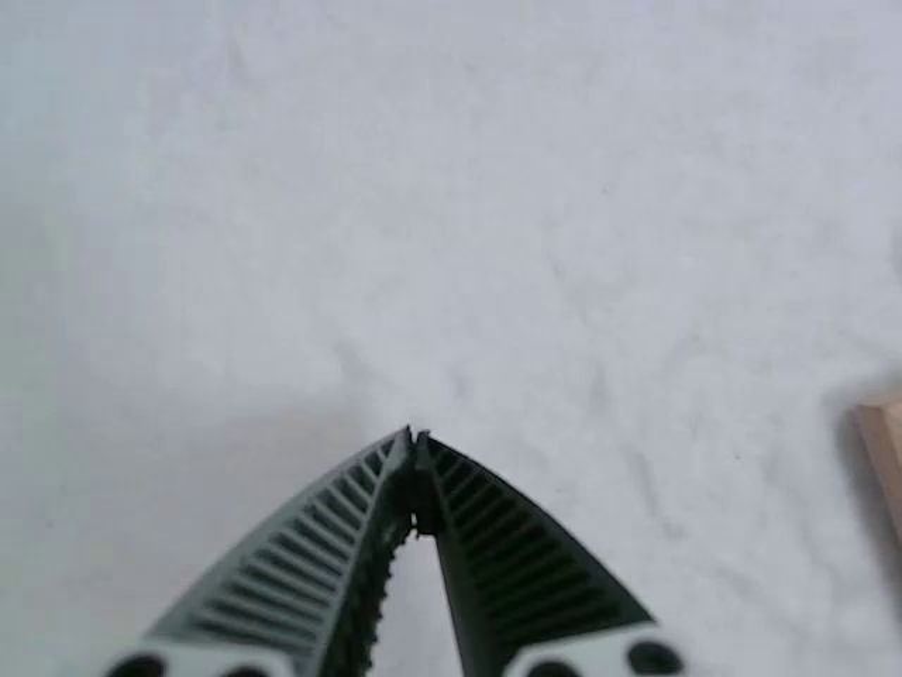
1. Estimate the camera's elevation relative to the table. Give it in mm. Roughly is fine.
135 mm
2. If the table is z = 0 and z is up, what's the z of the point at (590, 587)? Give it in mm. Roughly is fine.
49 mm
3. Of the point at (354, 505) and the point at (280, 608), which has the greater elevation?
the point at (280, 608)
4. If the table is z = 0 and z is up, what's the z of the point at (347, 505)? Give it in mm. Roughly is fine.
35 mm
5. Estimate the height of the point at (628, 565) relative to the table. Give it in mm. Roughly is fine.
0 mm
